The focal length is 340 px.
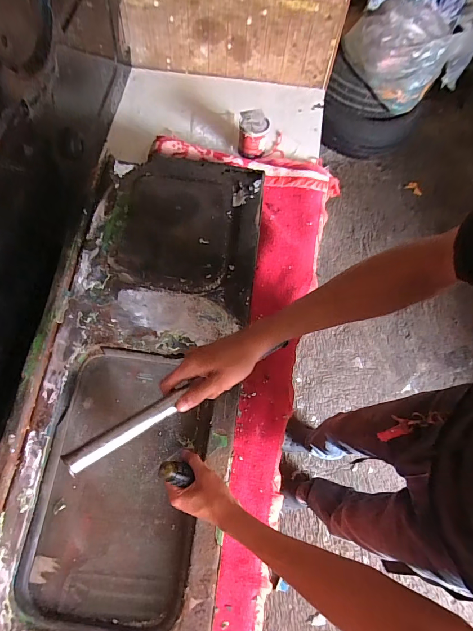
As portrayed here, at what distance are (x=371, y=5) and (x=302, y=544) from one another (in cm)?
177.3

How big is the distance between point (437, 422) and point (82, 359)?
60.7 centimetres

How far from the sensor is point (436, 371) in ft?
4.766

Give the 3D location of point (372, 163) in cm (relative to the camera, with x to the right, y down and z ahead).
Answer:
(64.8, -69.8, 188.7)

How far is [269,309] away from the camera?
75.3cm

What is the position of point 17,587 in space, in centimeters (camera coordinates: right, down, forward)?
(-33.2, 41.1, 41.6)

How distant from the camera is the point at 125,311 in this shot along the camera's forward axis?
0.650m

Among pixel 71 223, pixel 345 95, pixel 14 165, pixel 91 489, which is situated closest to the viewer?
pixel 91 489

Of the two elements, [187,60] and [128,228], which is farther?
[187,60]

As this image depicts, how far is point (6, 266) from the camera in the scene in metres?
0.612

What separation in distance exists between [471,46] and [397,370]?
1235 millimetres

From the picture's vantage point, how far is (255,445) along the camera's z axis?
0.614m

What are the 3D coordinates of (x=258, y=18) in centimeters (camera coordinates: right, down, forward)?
(4.4, -69.0, 97.9)

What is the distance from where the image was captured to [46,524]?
18.44 inches

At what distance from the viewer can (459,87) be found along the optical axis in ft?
6.291

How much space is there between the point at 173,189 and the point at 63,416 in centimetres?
53.4

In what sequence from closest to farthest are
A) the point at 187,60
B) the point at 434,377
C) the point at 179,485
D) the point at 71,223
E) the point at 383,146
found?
the point at 179,485
the point at 71,223
the point at 187,60
the point at 434,377
the point at 383,146

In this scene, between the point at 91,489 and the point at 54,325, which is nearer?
the point at 91,489

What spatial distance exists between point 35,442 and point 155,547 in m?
0.266

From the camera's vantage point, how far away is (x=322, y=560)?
13.83 inches

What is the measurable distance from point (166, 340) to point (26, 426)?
286mm

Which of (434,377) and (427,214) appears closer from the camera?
(434,377)

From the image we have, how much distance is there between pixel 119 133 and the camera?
966 mm
